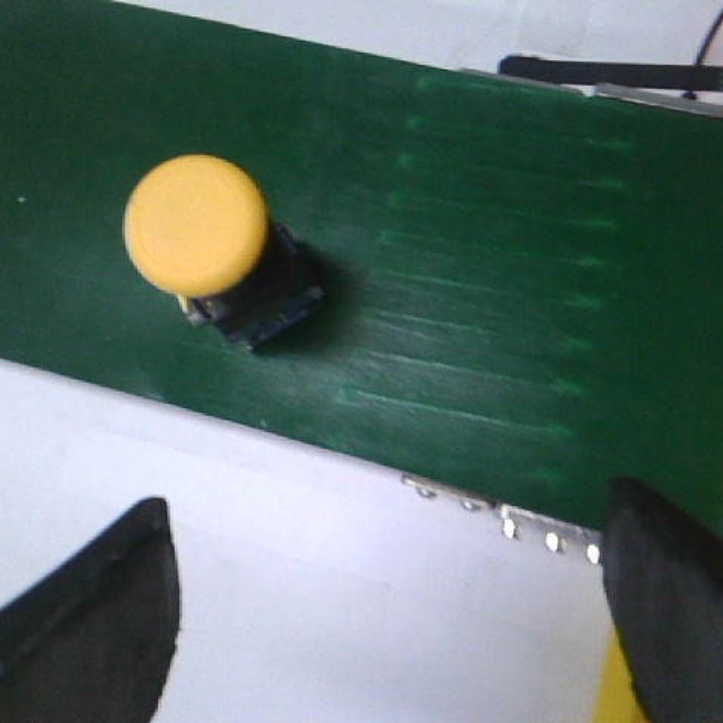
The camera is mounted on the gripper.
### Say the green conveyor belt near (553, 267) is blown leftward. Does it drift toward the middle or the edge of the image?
the middle

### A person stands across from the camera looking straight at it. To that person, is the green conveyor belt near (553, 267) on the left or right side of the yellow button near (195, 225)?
left

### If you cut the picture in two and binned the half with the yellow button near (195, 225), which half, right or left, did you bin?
left

